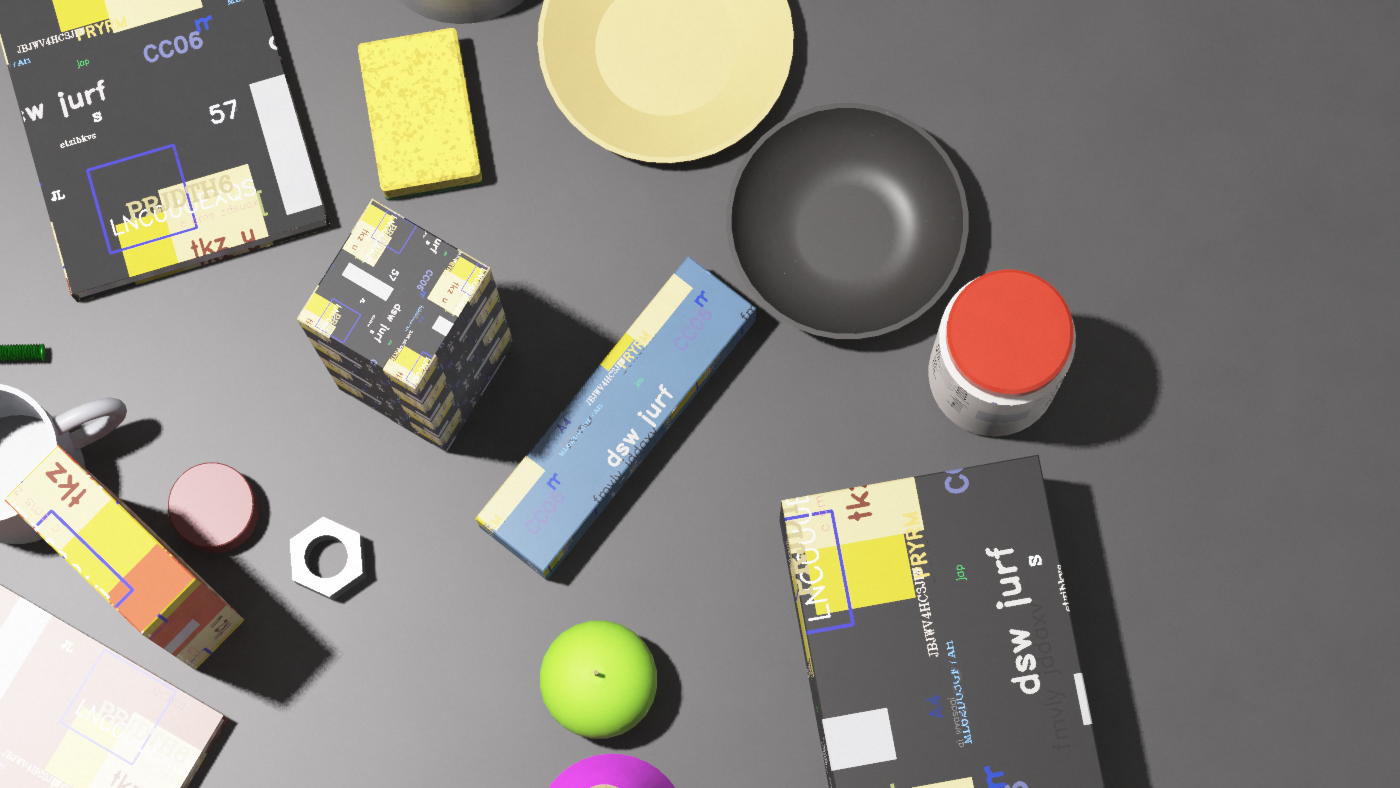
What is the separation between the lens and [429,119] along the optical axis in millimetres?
1966

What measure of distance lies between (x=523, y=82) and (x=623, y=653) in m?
0.343

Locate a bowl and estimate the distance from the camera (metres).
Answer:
(847, 220), 1.978 metres

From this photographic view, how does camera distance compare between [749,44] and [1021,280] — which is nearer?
[1021,280]

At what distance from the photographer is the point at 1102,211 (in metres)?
1.982

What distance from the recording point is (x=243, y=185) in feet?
6.448

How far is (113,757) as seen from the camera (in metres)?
1.910

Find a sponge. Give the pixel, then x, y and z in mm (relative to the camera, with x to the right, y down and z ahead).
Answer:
[420, 114], at (-157, -157, 1967)

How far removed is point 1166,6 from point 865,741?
46.8 cm

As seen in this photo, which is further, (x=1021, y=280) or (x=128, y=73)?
(x=128, y=73)

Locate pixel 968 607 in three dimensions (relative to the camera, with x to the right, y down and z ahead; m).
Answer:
(0.143, 0.114, 1.865)

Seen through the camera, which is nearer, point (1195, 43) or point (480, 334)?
point (480, 334)

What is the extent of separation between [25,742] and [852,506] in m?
0.470

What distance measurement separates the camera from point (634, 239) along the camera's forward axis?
6.498ft

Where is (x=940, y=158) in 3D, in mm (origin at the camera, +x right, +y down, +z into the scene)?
(134, -132, 1955)

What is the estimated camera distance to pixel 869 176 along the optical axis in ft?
6.503

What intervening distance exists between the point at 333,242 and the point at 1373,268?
1.930 ft

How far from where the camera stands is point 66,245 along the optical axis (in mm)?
1960

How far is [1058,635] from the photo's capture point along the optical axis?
1.862 metres
